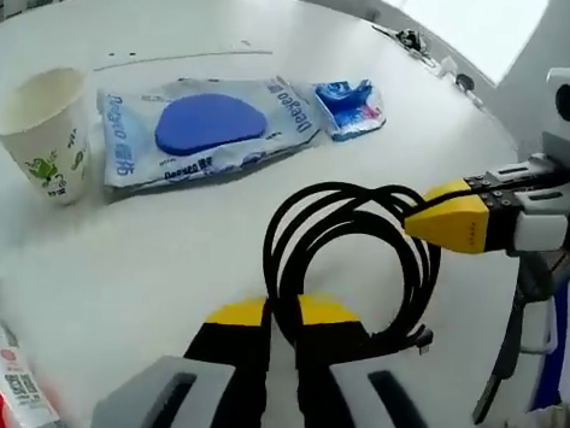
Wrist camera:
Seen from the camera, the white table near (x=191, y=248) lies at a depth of 0.164 metres.
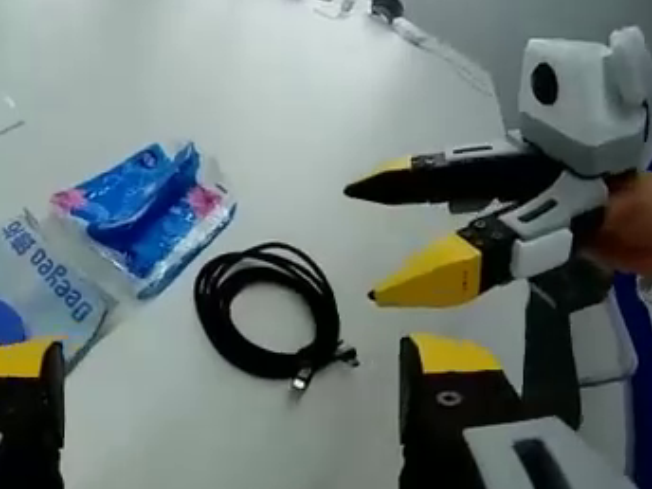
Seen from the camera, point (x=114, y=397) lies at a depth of 0.206 metres.
